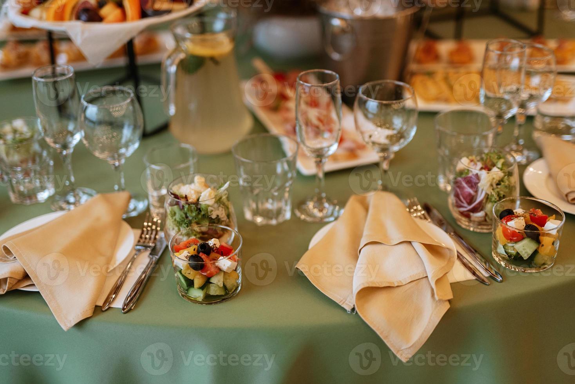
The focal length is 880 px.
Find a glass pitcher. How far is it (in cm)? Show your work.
Position in the image: (205, 83)
Endpoints: (201, 14), (210, 152)
Span in the image = √((210 − 201)² + (152 − 14)²) = 138 px
Physical span ≈ 21.0 cm
Distance from the camera = focal length × physical span ÷ span in the image = 880 × 21.0 ÷ 138 = 133.9 cm
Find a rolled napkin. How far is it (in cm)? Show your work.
Position in the image: (384, 270)
Endpoints: (342, 215), (432, 331)
Span in the image = √((432 − 342)² + (331 − 215)²) = 147 px
Physical span ≈ 17.0 cm
Distance from the camera = focal length × physical span ÷ span in the image = 880 × 17.0 ÷ 147 = 101.8 cm
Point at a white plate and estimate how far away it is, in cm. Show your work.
Position in the image: (430, 230)
Endpoints: (319, 229), (485, 274)
Span in the image = √((485 − 319)² + (274 − 229)²) = 172 px
Physical span ≈ 21.1 cm
Distance from the camera = focal length × physical span ÷ span in the image = 880 × 21.1 ÷ 172 = 108.0 cm
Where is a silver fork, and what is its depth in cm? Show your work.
Position in the image: (138, 249)
Endpoints: (103, 311), (157, 218)
Span in the image = √((157 − 103)² + (311 − 218)²) = 108 px
Physical span ≈ 13.7 cm
Distance from the camera = focal length × physical span ÷ span in the image = 880 × 13.7 ÷ 108 = 111.6 cm
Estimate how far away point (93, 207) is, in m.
1.125
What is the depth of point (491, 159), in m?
1.125
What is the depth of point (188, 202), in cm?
104.7
